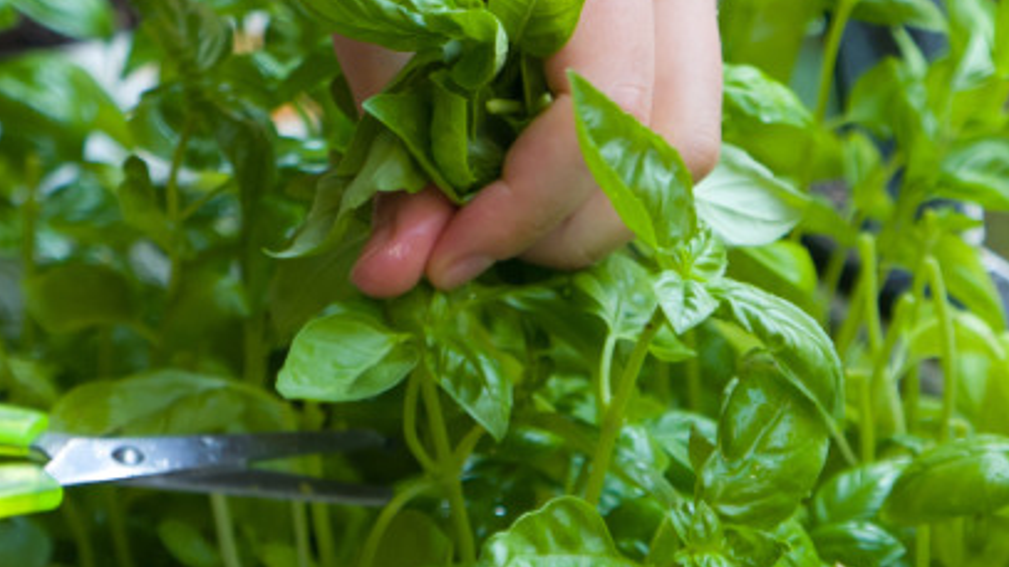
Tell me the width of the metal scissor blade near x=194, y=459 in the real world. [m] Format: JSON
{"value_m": 0.011}

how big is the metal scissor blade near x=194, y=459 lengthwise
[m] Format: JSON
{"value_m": 0.070}

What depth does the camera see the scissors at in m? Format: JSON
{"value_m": 0.586}

